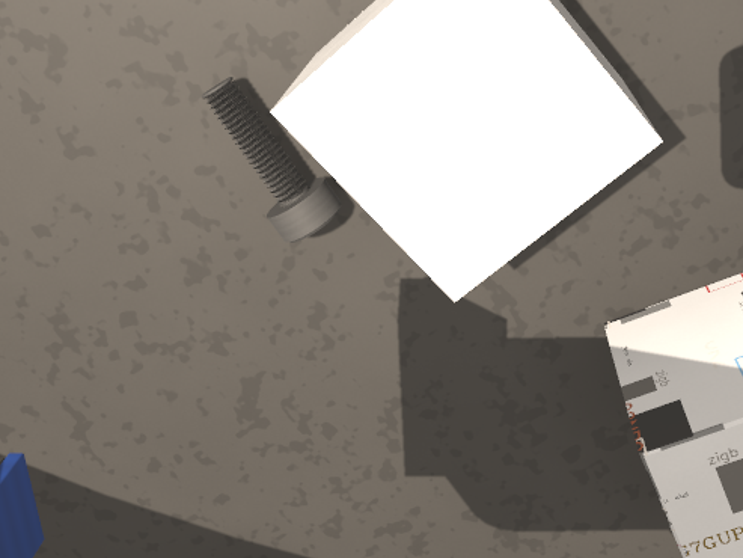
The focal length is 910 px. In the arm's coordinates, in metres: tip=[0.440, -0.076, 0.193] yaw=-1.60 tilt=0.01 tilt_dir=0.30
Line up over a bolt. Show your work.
Bolt: at (276, 168)
Where the gripper would land: (477, 201)
Gap right in the image ≈ -0.054 m
Gap up in the image ≈ -0.007 m (measured in the arm's xy plane; from this camera angle, the point appears above the landing spot)
Image right, in the arm's axes = (cos(yaw), sin(yaw)) = (cos(-1.60), sin(-1.60)) = (-0.029, -1.000)
Image up, in the arm's axes = (-sin(yaw), cos(yaw)) = (1.000, -0.029)
Move = gap right × image right + gap up × image up = -0.054 × (-0.029, -1.000) + (-0.007) × (1.000, -0.029) = (-0.005, 0.054) m
New position = tip + move = (0.440, -0.076) + (-0.005, 0.054) = (0.435, -0.022) m
Length of the move = √((-0.005)² + 0.054²) = 0.054 m
Lined up before moving (within 0.02 m)? 0.054 ≥ 0.02, so no
